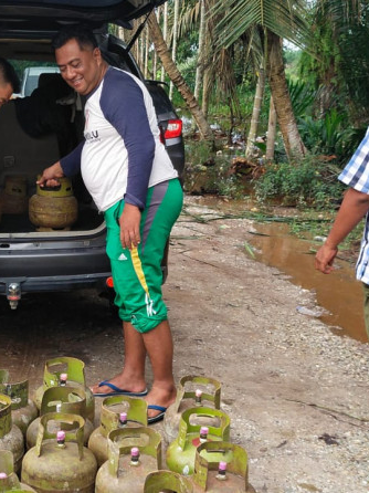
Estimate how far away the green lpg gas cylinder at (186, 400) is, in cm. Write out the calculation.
Opposite edges: (162, 424), (221, 385)
True span ≈ 30.3 cm
Span in pixels = √((221 − 162)² + (424 − 385)²) = 71 px
Focal length ≈ 740 px
Distance = focal length × true span / span in pixels = 740 × 30.3 / 71 = 315.8 cm
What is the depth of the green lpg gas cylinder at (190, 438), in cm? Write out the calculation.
Opposite edges: (189, 408), (189, 475)
True span ≈ 25.4 cm
Span in pixels = 475 − 408 = 67 px
Distance = focal length × true span / span in pixels = 740 × 25.4 / 67 = 280.5 cm
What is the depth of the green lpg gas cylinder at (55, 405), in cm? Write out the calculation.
Opposite edges: (27, 427), (93, 427)
True span ≈ 27.5 cm
Span in pixels = 93 − 27 = 66 px
Distance = focal length × true span / span in pixels = 740 × 27.5 / 66 = 308.3 cm
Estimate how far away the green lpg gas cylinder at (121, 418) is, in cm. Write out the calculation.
Opposite edges: (87, 447), (143, 400)
True span ≈ 29.5 cm
Span in pixels = √((143 − 87)² + (447 − 400)²) = 73 px
Distance = focal length × true span / span in pixels = 740 × 29.5 / 73 = 299.0 cm
